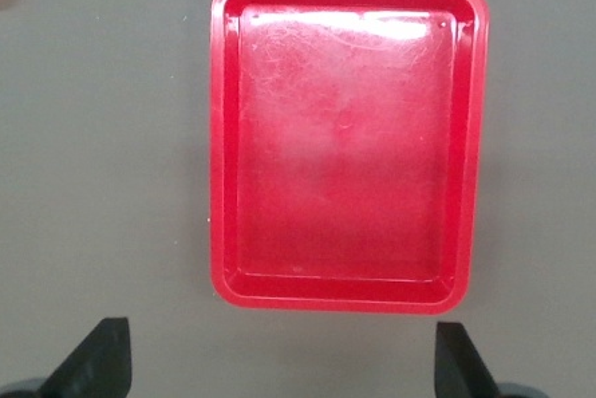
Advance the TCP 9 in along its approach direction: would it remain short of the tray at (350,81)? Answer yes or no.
yes
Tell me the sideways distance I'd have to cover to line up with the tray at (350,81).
right 1.7 in
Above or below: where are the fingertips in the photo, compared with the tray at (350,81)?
below
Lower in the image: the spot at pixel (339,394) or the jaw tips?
the spot at pixel (339,394)
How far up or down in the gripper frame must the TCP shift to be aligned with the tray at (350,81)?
up 3.2 in
